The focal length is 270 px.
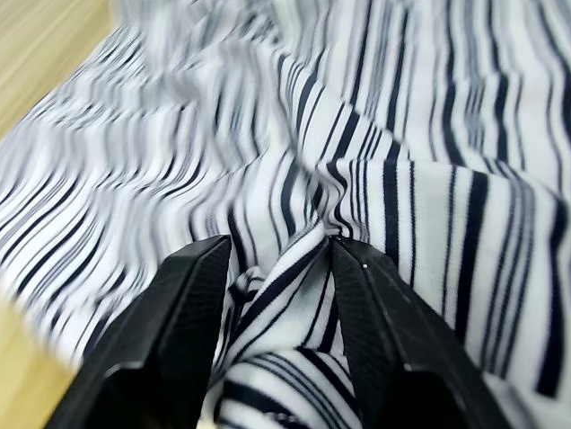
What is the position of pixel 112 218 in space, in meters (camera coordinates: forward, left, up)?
(0.143, 0.090, -0.003)

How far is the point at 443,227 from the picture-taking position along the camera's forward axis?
7.6 centimetres

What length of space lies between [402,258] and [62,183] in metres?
0.19

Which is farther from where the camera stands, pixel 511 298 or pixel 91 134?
pixel 91 134

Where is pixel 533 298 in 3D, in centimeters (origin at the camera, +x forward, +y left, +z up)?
(6.5, -6.1, -2.0)

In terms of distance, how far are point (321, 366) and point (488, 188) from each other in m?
0.07

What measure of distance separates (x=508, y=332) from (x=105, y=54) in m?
0.31

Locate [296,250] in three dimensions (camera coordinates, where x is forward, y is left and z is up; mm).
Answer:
(89, -4, -12)

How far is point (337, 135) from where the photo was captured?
0.12 meters

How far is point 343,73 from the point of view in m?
0.14

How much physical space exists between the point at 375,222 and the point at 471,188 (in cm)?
2.8

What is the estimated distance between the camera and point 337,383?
0.234ft

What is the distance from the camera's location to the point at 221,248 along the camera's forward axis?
0.293ft

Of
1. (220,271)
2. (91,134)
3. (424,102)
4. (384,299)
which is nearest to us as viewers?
(384,299)

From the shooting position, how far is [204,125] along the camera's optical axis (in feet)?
0.50

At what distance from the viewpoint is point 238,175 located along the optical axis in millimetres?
117

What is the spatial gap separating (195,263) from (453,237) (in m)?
0.07

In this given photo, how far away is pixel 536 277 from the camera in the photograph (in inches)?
2.57

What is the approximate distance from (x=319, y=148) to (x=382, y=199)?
0.130 feet

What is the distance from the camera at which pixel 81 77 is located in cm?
22.3

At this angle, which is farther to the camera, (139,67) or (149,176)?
(139,67)

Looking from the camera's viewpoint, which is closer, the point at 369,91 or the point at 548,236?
the point at 548,236

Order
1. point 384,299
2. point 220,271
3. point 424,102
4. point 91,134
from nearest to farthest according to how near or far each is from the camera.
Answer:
point 384,299
point 220,271
point 424,102
point 91,134
